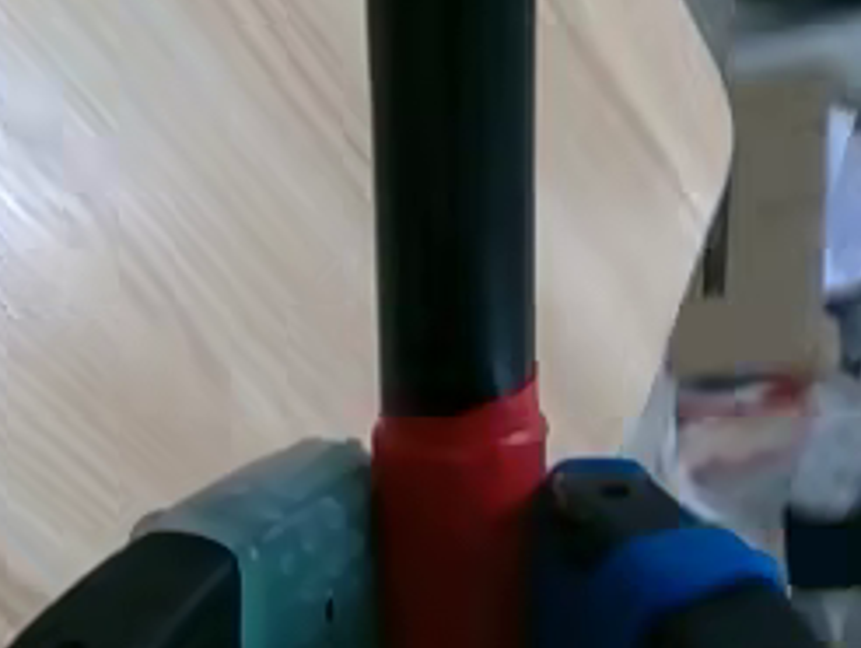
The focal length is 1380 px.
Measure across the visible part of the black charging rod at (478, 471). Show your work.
Real size ≈ 1.3 cm
Edges: (376, 473), (541, 471)
Apparent size = √((541 − 376)² + (473 − 471)²) = 165 px
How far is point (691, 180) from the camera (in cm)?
62.3
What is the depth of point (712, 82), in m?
0.646
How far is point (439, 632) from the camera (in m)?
0.111
